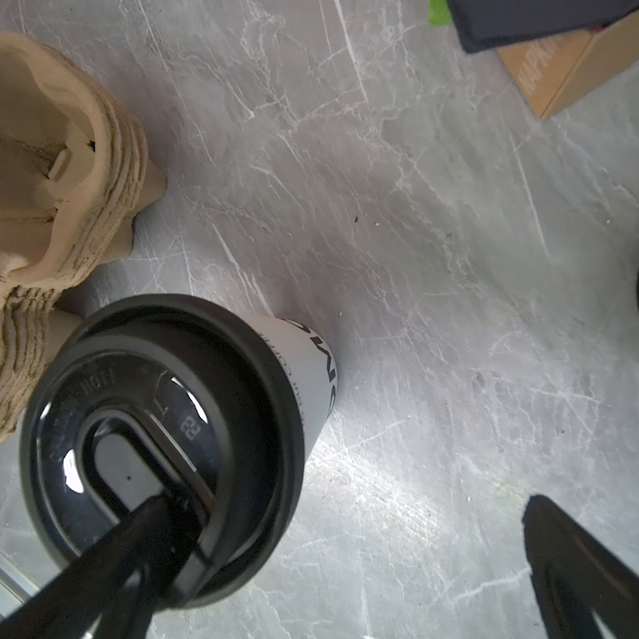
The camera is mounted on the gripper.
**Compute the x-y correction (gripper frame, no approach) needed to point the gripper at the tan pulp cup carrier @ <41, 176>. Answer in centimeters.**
18.5 centimeters left, then 5.7 centimeters up

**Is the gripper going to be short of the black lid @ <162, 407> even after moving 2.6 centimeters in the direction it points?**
no

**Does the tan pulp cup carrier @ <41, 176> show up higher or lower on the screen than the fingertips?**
higher

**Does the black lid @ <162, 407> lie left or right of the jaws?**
left

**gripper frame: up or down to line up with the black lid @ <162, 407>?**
up

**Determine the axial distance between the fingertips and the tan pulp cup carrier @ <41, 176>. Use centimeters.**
17.2 centimeters

